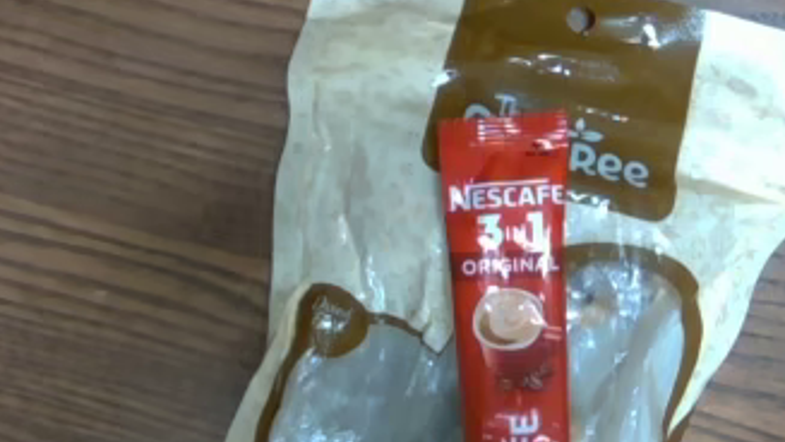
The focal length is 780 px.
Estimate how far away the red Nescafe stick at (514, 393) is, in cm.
20.9
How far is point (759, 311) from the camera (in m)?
0.238
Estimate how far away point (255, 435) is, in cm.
22.8
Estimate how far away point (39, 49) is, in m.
0.235
